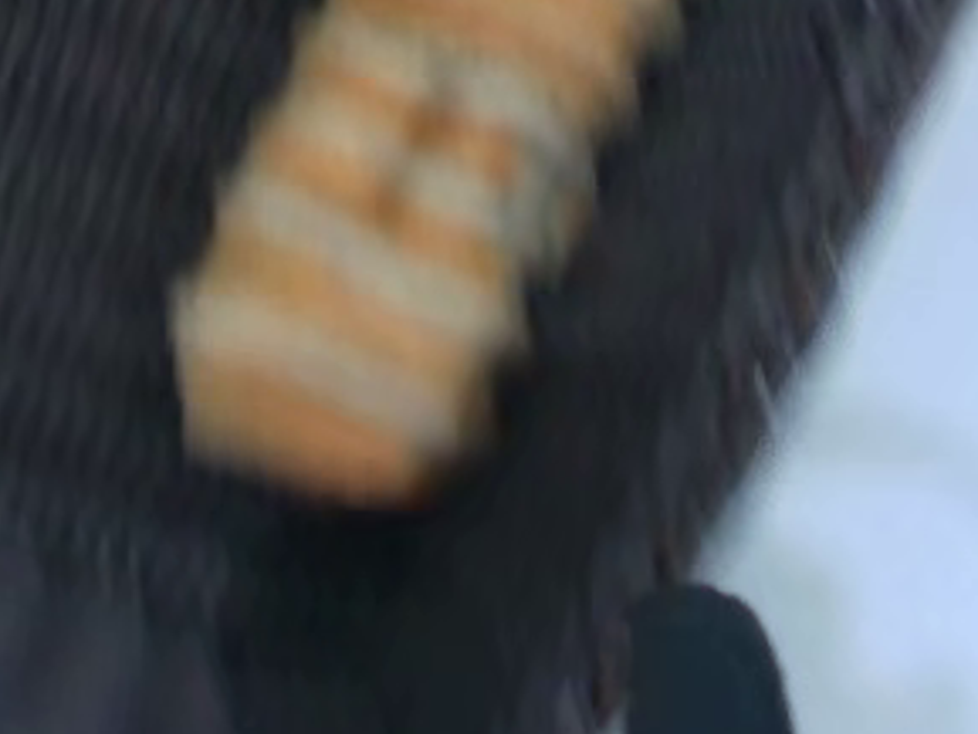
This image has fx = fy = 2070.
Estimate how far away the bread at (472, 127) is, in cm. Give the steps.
Real span ≈ 6.2 cm
Opposite edges: (299, 44), (595, 186)
Apparent span = √((595 − 299)² + (186 − 44)²) = 328 px
Distance = focal length × real span ÷ apparent span = 2070 × 6.2 ÷ 328 = 39.1 cm
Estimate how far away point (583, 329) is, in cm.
36.8
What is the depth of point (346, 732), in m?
0.369
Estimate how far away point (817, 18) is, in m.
0.337
